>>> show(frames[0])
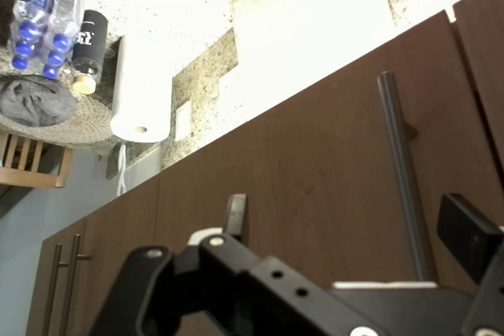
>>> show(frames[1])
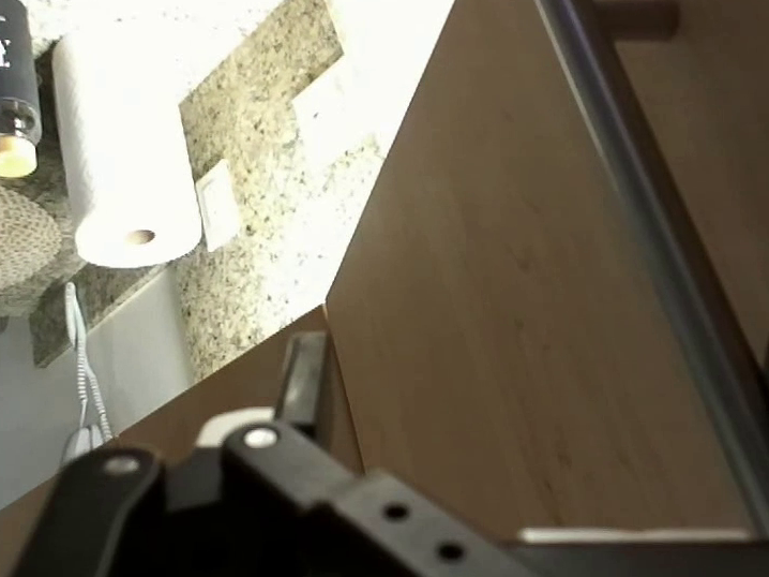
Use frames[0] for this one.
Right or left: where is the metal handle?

right

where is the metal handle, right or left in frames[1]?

right

